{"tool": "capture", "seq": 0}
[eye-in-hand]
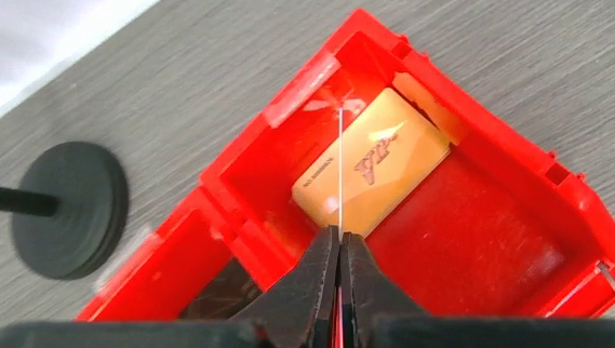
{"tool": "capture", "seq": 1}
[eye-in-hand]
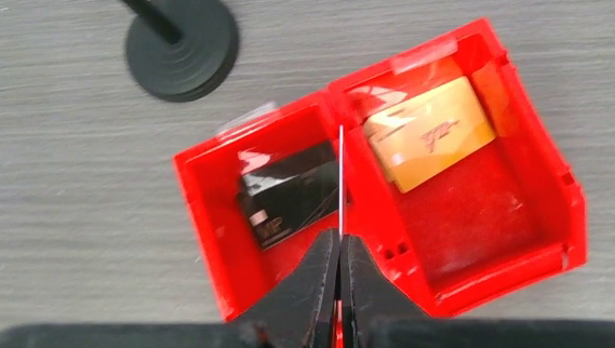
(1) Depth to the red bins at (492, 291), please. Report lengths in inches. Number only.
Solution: 12.0
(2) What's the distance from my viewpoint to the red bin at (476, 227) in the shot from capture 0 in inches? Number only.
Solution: 10.3
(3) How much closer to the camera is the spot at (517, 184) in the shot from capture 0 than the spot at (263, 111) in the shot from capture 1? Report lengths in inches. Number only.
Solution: 7.9
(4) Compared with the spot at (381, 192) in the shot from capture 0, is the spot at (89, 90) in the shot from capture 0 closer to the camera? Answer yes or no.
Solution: no
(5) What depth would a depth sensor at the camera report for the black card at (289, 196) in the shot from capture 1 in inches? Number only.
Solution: 15.3
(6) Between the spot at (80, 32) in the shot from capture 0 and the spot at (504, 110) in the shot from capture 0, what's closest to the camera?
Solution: spot at (504, 110) in the shot from capture 0
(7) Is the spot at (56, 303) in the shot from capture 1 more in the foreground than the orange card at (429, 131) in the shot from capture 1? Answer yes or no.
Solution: no
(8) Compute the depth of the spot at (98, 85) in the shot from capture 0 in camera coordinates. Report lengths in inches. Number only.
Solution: 16.1
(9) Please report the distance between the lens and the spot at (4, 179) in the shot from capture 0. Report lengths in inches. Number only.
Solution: 17.0
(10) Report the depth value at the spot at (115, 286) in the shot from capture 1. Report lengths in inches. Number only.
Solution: 16.6
